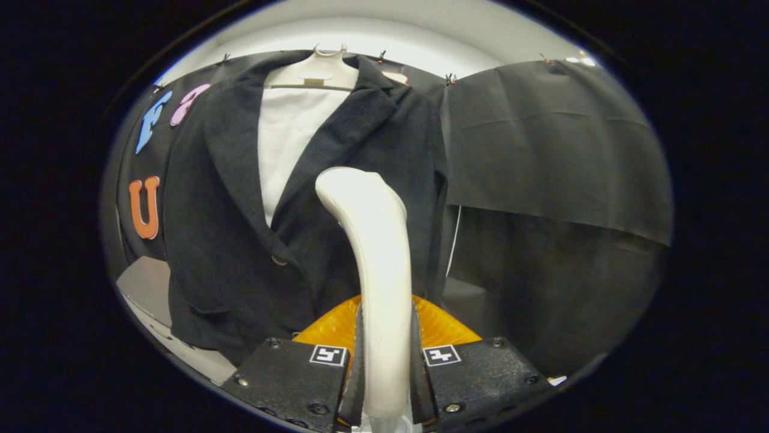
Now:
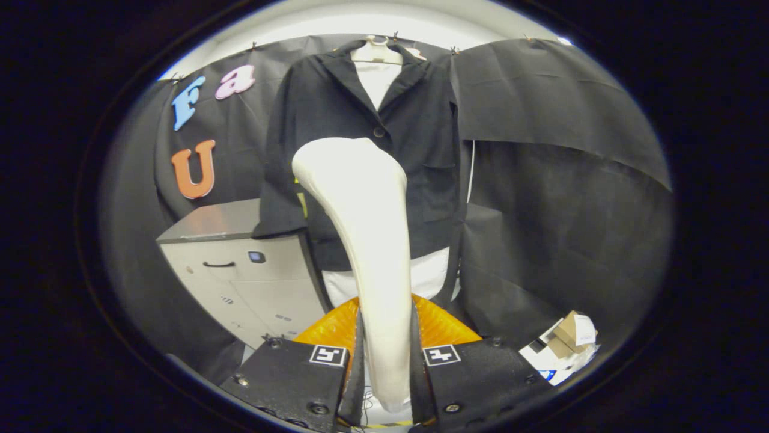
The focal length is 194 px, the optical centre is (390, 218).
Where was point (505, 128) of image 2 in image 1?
[503, 192]
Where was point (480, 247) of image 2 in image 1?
hidden
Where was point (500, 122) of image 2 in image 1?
[498, 183]
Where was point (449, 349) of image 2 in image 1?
on the gripper
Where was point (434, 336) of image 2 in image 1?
on the gripper
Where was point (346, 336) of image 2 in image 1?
on the gripper
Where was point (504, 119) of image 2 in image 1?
[504, 180]
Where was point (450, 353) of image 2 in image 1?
on the gripper
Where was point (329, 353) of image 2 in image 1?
on the gripper
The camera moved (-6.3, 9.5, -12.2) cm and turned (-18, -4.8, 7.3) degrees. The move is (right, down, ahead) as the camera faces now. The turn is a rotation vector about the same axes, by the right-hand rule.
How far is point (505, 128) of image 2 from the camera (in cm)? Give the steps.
Same point in image 1: (503, 192)
Lens distortion: too large to triangulate
Depth by eye ~ 59.9 cm
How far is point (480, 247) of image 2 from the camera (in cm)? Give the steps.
Same point in image 1: hidden, so can't triangulate
Depth by eye ~ 98.1 cm
